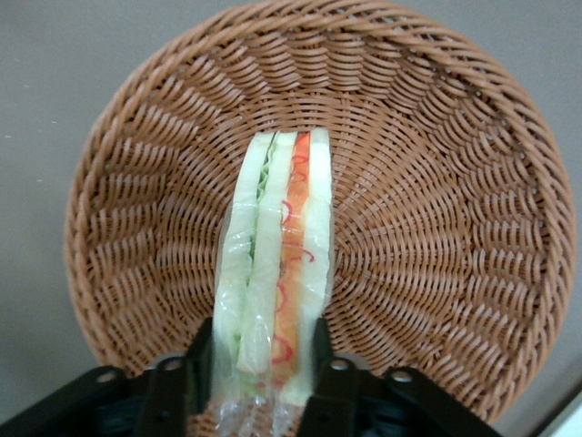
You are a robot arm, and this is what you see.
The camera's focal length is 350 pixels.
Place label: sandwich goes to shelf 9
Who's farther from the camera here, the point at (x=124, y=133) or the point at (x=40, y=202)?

the point at (x=40, y=202)

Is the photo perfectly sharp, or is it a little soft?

The photo is a little soft and slightly blurry.

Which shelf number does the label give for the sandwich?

The label gives shelf 9 for the sandwich.

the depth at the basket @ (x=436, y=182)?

about 232 millimetres

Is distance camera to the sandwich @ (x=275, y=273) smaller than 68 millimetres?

no

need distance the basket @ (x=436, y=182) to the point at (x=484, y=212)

about 35 millimetres

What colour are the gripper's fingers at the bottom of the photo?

Black

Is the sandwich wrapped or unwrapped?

The sandwich is wrapped in clear plastic.

